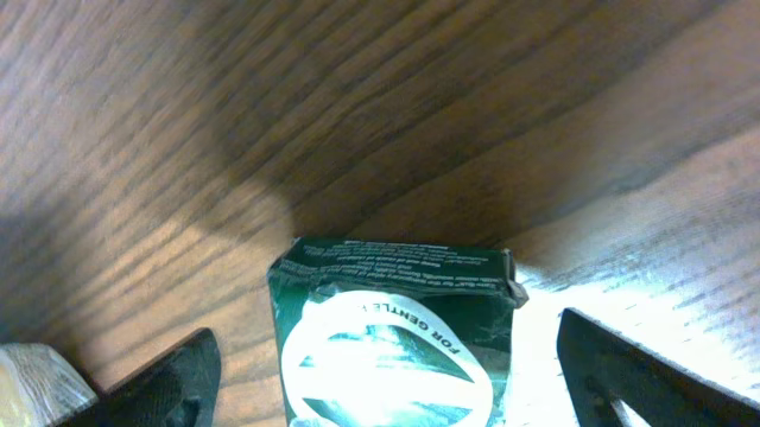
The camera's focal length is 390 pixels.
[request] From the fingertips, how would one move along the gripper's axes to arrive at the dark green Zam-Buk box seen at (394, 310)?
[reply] 0.4 cm right, 1.8 cm up and 0.6 cm back
